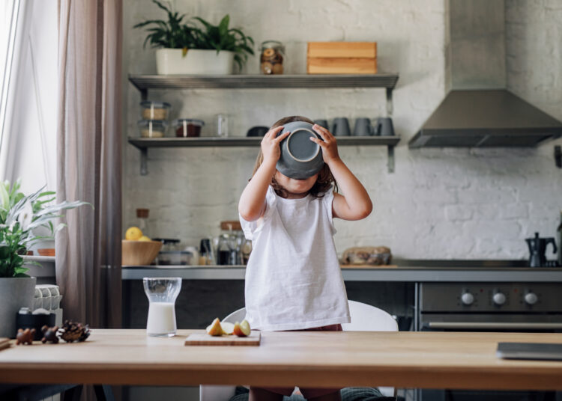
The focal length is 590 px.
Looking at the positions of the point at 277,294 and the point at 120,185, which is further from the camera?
the point at 120,185

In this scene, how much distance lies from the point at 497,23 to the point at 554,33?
0.42 m

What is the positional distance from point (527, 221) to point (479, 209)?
0.25 meters

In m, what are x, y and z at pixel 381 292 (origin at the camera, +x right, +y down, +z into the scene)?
(0.52, 0.48, 3.04)

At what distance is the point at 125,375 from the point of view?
80 centimetres

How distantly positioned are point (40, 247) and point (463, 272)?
5.62 ft

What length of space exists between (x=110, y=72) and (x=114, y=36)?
0.16 metres

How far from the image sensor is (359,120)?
3047mm

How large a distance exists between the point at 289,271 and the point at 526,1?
2.64 metres

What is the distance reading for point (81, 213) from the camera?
2.02 metres

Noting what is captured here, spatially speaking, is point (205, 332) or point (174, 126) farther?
point (174, 126)

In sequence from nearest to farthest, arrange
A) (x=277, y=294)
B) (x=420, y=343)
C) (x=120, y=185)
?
1. (x=420, y=343)
2. (x=277, y=294)
3. (x=120, y=185)

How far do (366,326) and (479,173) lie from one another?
5.89 feet

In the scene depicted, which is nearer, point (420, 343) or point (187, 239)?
point (420, 343)

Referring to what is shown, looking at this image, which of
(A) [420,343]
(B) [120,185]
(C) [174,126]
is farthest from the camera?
(C) [174,126]

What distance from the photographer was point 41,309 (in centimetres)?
117

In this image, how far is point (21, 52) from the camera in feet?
7.15

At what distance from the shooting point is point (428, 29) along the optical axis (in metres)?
3.25

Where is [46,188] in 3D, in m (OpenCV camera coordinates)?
(-0.87, -0.05, 2.18)

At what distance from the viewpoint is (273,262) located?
1.37 m

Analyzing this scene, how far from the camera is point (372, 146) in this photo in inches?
127

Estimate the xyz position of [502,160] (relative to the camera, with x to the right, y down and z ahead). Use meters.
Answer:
(1.20, -0.22, 3.19)

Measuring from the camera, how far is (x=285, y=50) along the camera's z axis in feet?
10.7
